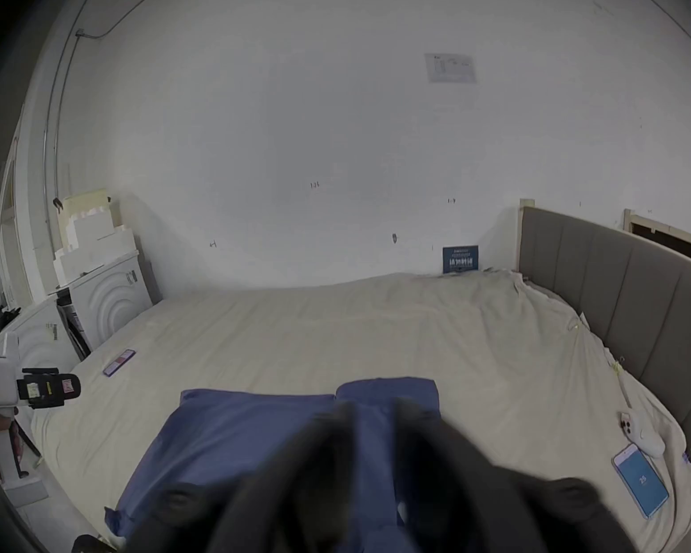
the surface at 369,320 depth from viewpoint (mm): 789
the surface at 360,196 depth value (mm): 1106
spatial distance the surface at 212,467 to the surface at 360,196 (mm): 1091
the surface at 569,205 depth from viewpoint (mm): 910
camera depth of the surface at 243,403 (mm): 510
camera depth of the surface at 212,467 (mm): 346
